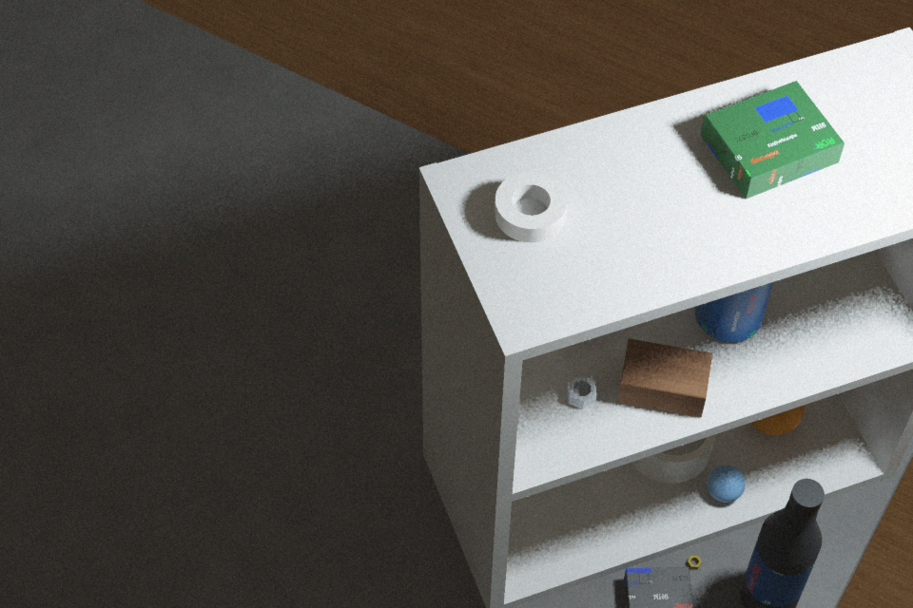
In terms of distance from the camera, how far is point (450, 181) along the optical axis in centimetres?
145.8

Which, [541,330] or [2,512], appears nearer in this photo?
[541,330]

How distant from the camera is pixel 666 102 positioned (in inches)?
59.43

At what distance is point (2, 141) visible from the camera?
2126 millimetres

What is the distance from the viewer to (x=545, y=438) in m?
1.602

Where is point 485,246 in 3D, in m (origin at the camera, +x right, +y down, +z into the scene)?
(0.024, -0.047, 1.421)

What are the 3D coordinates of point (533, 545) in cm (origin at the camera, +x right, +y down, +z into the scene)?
(8.0, 25.4, 181.1)

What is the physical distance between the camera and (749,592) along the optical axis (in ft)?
5.771

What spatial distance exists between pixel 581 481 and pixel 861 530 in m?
0.302

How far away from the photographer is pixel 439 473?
1.820 meters

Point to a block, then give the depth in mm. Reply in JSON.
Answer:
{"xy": [665, 377], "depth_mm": 1597}

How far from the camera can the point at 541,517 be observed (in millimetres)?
1829

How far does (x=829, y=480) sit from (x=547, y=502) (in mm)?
306

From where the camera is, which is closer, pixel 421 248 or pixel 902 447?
pixel 421 248

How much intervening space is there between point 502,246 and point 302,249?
656mm

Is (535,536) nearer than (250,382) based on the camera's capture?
Yes

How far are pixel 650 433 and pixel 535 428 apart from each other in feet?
0.348

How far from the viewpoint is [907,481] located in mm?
2654
